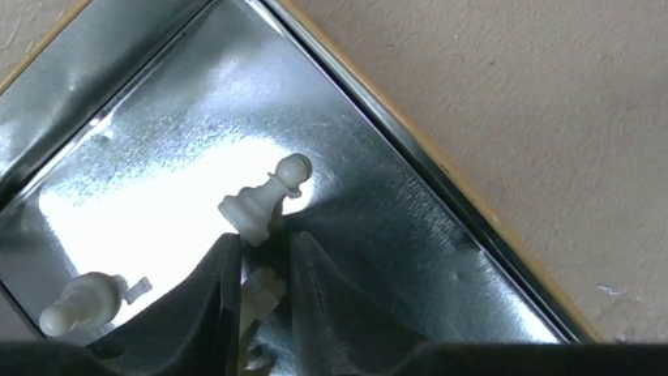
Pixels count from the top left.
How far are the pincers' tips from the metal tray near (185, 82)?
50 millimeters.
